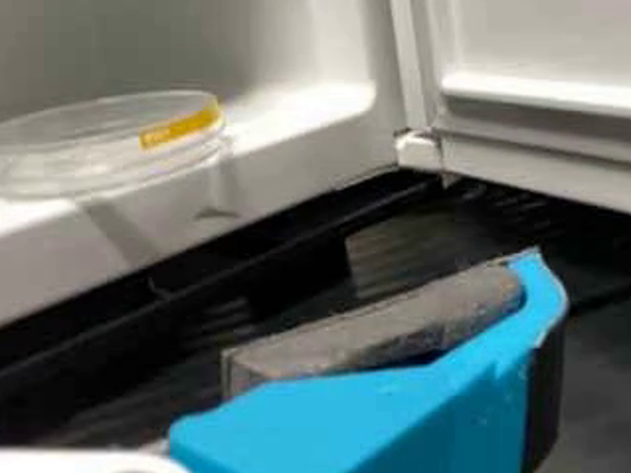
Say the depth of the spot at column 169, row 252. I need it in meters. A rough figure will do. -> 0.36m
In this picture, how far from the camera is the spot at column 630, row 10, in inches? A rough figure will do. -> 11in
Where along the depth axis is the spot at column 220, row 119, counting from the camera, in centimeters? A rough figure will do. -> 37cm
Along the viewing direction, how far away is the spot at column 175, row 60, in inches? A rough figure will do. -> 22in
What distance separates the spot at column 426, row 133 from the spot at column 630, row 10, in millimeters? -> 162mm
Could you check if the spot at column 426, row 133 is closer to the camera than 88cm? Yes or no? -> yes
